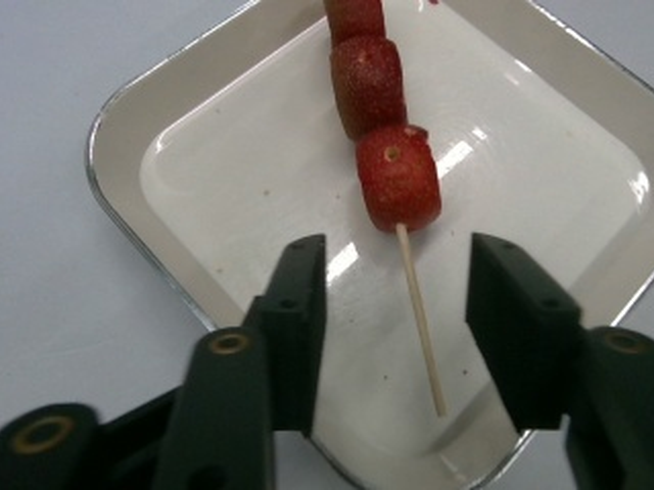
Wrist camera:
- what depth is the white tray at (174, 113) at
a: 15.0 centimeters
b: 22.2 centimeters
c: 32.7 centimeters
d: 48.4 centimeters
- a
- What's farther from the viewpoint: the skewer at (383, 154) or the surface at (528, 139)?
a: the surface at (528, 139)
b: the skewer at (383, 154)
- a
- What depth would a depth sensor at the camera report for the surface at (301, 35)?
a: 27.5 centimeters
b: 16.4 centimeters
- b
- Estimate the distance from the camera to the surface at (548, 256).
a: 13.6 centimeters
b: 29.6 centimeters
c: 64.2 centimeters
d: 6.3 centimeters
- a
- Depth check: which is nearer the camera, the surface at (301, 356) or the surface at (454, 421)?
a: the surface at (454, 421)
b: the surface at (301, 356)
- b
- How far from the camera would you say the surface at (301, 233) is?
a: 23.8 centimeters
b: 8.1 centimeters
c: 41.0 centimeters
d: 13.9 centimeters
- d
